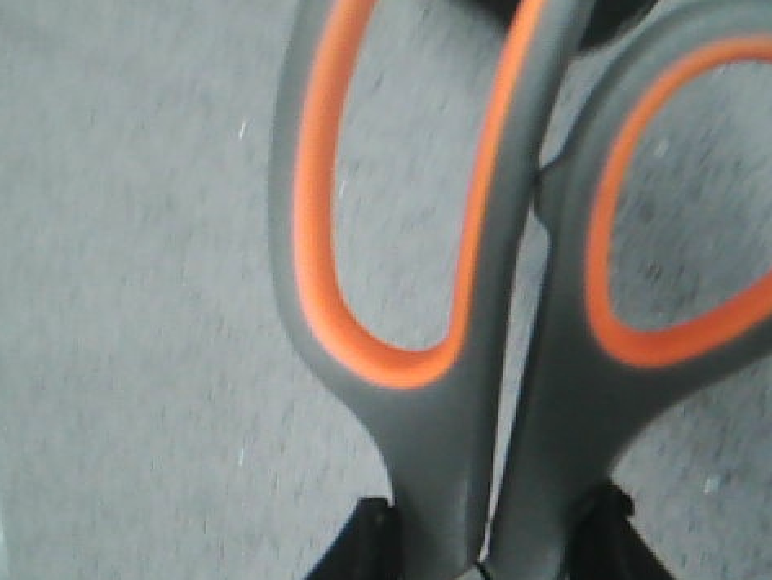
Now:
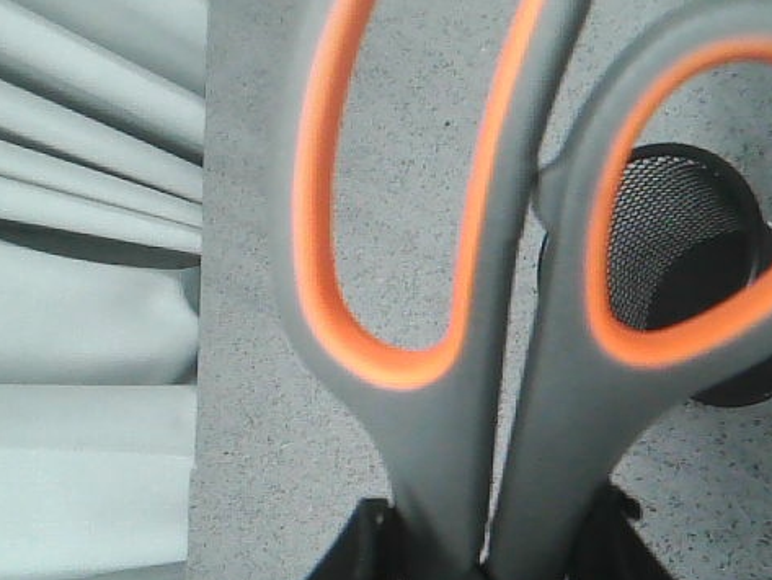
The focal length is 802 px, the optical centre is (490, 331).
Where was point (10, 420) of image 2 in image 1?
out of view
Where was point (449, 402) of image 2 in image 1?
moved
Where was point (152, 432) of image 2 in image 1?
out of view
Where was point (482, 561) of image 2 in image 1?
moved
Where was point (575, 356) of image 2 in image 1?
moved
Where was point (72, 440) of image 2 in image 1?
out of view
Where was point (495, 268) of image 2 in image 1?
moved
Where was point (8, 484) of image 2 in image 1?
out of view
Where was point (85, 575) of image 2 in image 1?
out of view
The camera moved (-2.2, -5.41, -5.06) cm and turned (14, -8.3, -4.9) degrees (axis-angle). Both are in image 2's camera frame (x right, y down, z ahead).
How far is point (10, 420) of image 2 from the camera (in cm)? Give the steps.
In image 1: out of view, so can't triangulate
Depth ~ 48.1 cm
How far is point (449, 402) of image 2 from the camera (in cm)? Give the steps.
In image 1: it moved, so can't triangulate
Depth ~ 11.2 cm
